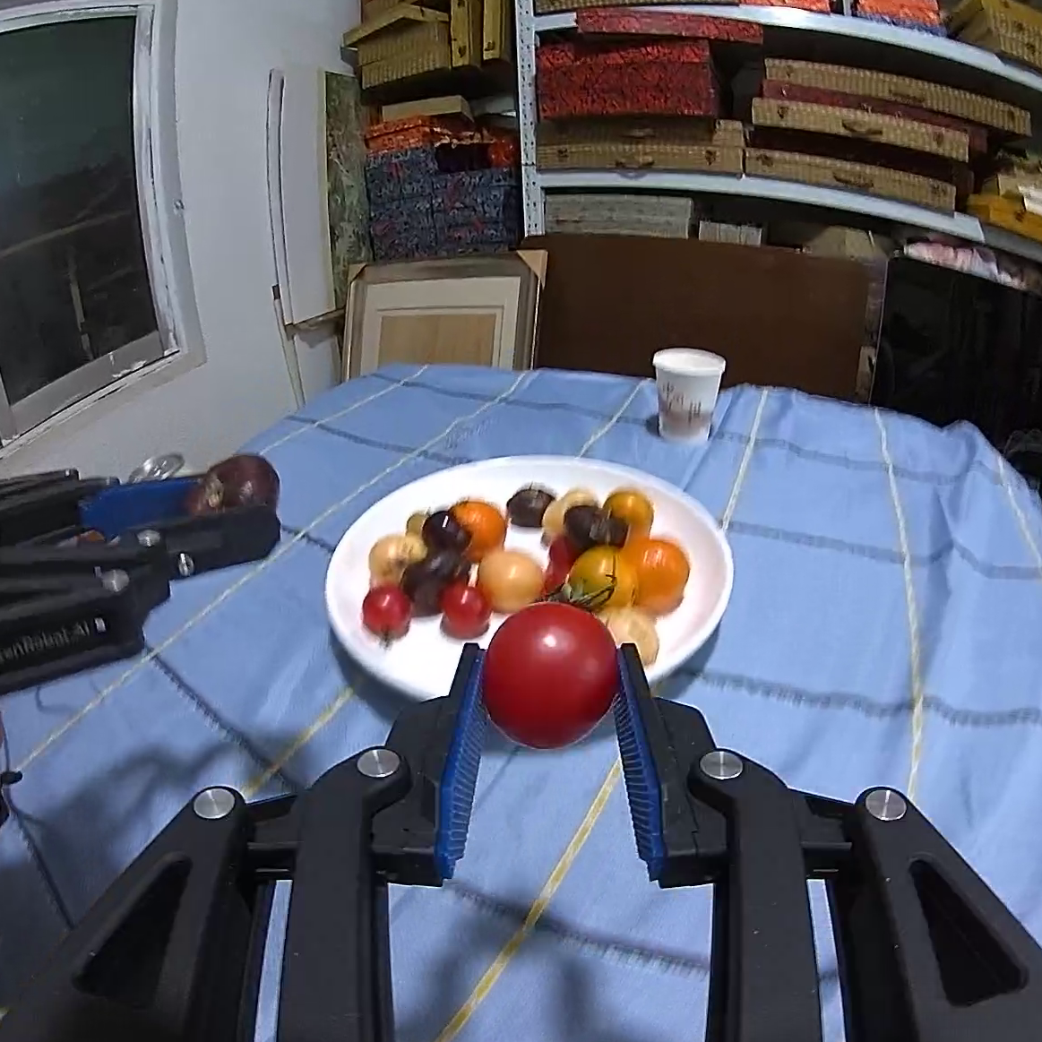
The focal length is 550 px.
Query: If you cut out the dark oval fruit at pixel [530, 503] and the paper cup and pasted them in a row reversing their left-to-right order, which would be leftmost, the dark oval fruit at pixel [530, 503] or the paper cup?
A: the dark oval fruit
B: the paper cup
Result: B: the paper cup
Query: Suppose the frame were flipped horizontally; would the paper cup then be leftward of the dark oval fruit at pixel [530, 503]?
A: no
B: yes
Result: B: yes
